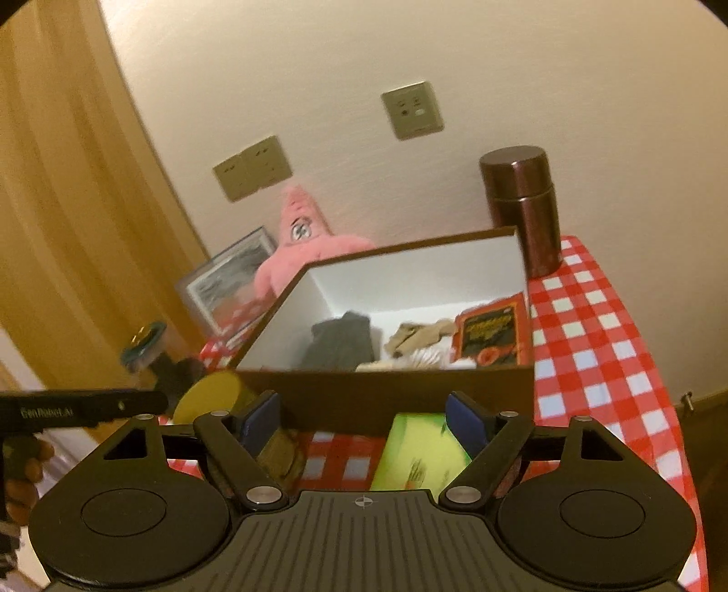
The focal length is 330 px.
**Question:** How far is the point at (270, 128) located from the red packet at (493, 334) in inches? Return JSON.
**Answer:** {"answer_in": 21.0}

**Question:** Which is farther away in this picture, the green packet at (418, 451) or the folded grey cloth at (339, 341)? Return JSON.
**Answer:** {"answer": "folded grey cloth"}

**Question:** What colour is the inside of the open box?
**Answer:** White

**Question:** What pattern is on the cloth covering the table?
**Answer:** The cloth has a checked pattern.

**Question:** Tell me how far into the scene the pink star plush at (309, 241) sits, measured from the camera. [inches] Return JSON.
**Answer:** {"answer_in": 23.5}

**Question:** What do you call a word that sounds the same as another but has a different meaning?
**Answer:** A homophone

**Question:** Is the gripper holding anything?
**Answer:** No, the gripper's jaws are open and it isn't holding anything.

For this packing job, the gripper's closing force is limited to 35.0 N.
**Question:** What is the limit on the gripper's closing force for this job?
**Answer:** The closing force is limited to 35.0 N.

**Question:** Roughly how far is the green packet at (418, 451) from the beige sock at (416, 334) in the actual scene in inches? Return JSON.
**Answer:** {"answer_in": 8.7}

